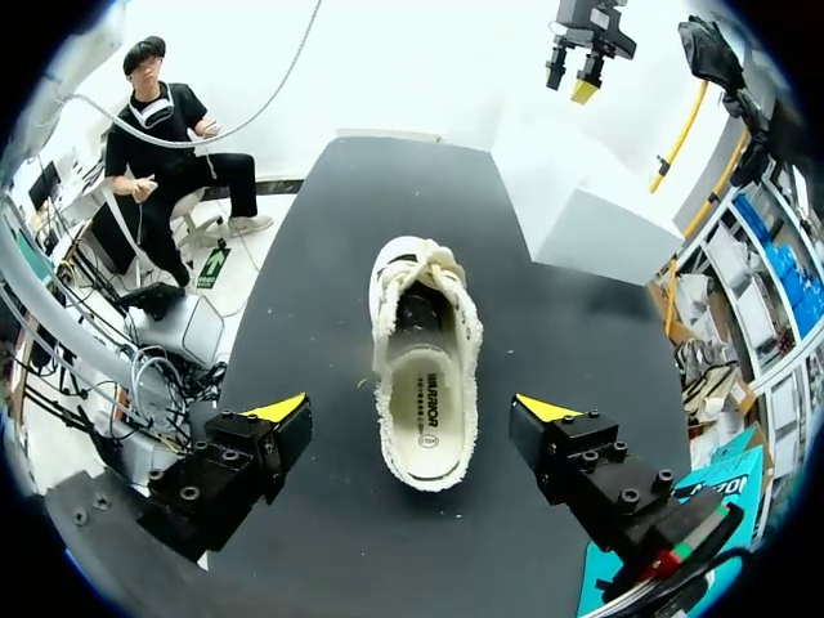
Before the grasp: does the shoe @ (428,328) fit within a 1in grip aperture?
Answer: Nope
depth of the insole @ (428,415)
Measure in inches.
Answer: About 8.7in
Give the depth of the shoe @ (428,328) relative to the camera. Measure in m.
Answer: About 0.202m
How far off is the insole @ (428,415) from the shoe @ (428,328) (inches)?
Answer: About 3.1in
